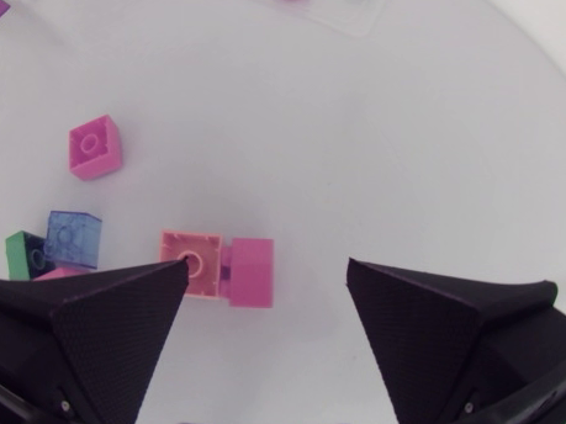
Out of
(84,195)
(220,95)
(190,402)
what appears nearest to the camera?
(190,402)

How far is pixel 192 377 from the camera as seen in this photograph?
0.434ft

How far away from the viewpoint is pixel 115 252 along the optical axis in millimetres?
146

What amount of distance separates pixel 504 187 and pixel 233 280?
0.747ft

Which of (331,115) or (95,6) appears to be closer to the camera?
(331,115)

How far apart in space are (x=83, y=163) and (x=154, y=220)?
0.189 ft

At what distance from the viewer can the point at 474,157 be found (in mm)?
189

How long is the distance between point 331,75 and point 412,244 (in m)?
0.135

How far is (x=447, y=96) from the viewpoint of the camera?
203 millimetres

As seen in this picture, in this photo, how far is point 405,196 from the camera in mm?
172

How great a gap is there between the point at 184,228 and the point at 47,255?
9.0 centimetres

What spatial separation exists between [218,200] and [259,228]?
29 mm

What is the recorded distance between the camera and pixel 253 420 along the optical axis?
5.05 inches

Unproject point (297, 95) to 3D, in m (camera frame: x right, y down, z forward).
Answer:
(0.011, -0.082, 0.185)

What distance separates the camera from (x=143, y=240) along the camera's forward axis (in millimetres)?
150

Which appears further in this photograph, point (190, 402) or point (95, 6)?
point (95, 6)

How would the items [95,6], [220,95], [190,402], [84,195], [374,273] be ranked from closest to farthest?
[374,273], [190,402], [84,195], [220,95], [95,6]

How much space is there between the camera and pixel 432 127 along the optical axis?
0.625 ft

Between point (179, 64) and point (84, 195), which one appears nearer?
point (84, 195)

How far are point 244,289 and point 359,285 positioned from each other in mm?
49

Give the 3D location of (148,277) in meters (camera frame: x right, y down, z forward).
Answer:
(-0.039, 0.020, 0.074)

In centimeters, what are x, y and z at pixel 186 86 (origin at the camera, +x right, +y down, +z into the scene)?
(-6.9, -9.0, 18.0)

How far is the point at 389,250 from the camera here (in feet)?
0.531
